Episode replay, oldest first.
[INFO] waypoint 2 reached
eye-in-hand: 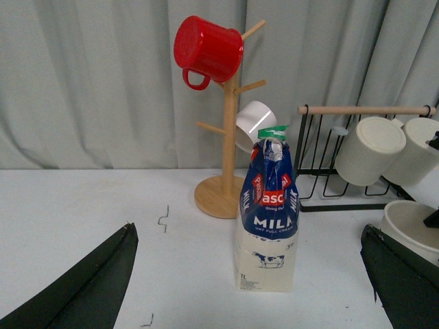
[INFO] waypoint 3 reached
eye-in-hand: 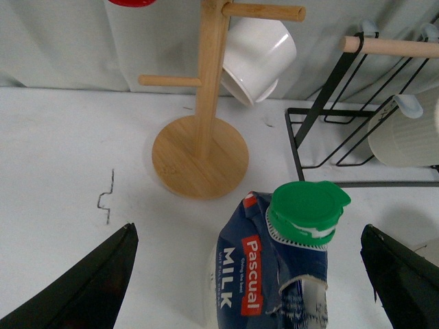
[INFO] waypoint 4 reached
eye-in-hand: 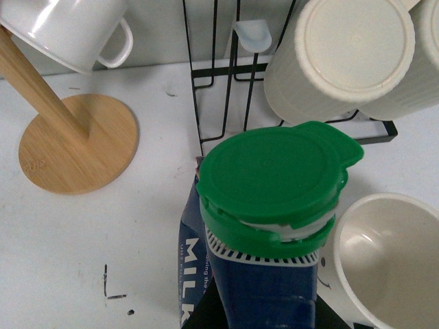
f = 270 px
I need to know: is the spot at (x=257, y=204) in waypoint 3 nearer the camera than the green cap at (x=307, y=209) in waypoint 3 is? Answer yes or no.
no
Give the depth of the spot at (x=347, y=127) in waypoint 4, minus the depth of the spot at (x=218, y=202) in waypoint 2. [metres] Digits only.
-0.185
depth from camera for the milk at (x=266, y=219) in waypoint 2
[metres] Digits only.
0.280
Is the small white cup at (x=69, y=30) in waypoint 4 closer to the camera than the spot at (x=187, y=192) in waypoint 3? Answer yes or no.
yes
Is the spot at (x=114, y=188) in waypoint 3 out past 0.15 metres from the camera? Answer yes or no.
yes
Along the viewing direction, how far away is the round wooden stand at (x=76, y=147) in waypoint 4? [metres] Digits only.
0.293
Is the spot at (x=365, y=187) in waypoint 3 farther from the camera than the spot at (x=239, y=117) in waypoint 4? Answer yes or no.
yes
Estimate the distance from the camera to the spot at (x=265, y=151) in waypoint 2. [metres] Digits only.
0.276
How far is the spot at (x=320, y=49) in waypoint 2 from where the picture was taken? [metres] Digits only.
0.475
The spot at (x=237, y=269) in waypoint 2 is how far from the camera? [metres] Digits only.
0.354
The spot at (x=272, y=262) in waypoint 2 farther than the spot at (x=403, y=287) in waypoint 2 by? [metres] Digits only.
0.238
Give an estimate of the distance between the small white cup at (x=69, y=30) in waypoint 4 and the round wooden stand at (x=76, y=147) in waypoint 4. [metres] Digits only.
0.136
